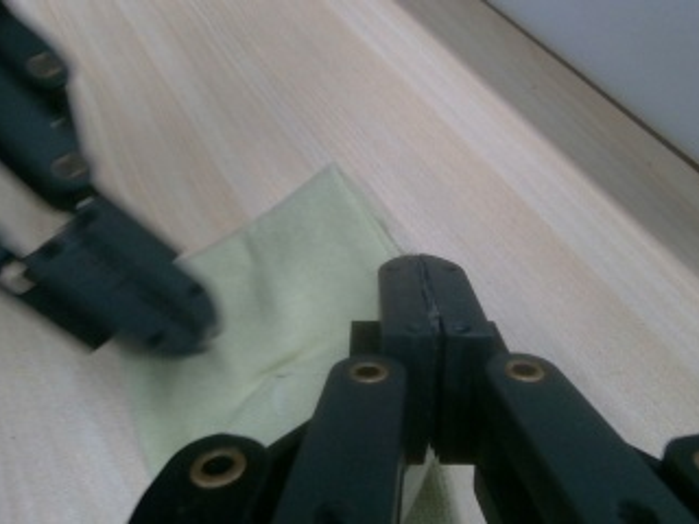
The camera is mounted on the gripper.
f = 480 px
(1) What is the distance between the point at (3,378) and the point at (697,38), measured point to point?
(A) 1449 mm
(B) 418 mm
(C) 779 mm
(D) 225 mm
Solution: (D) 225 mm
(2) What is the distance between the point at (461,90) and the point at (601,136), measured point to point?
(A) 14 mm
(B) 28 mm
(C) 55 mm
Solution: (C) 55 mm
(3) What is the distance between the point at (265,413) and the point at (680,284), measured point to point?
(A) 126 mm
(B) 237 mm
(C) 35 mm
(D) 67 mm
Solution: (A) 126 mm
(4) Along the viewing direction, how far away is the point at (461,90)?
(A) 129 mm
(B) 184 mm
(C) 63 mm
(D) 90 mm
Solution: (B) 184 mm
(5) What's the depth of the point at (3,378) in this frame?
(A) 68 mm
(B) 148 mm
(C) 324 mm
Solution: (B) 148 mm
(6) What's the camera depth reading for the point at (680,284)?
(A) 77 mm
(B) 138 mm
(C) 43 mm
Solution: (B) 138 mm
